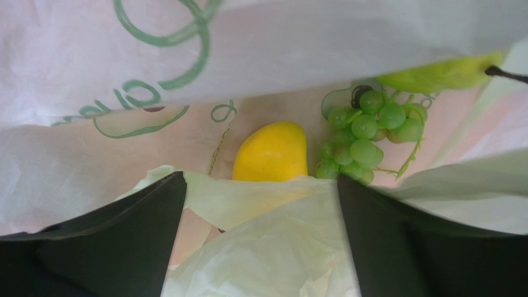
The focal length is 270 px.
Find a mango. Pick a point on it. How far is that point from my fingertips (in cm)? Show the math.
Where the fingertips would meet: at (259, 178), depth ≈ 14.9 cm
Mango: at (269, 152), depth ≈ 19.9 cm
Ahead = object depth - fingertip depth = 19.9 - 14.9 = 5.0 cm
Right of the fingertips ≈ 0.8 cm
Down from the fingertips ≈ -1.4 cm
Straight-line distance = √(ahead² + right² + down²) = √(5.0² + 0.8² + (-1.4)²) = 5.3 cm
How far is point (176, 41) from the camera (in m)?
0.172
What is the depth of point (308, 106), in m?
0.217
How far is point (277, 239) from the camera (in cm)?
16.5
